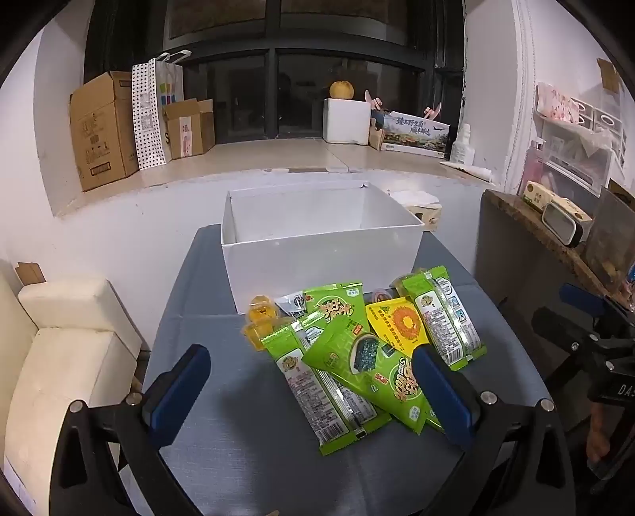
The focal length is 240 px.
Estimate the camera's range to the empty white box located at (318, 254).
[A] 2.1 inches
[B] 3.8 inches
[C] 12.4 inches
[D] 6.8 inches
C

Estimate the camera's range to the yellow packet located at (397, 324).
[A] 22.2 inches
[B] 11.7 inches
B

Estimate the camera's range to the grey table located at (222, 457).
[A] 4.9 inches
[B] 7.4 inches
B

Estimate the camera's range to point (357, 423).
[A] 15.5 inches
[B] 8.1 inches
B

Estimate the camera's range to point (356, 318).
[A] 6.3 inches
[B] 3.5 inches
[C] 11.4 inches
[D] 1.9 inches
C

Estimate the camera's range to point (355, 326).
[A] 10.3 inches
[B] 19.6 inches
A

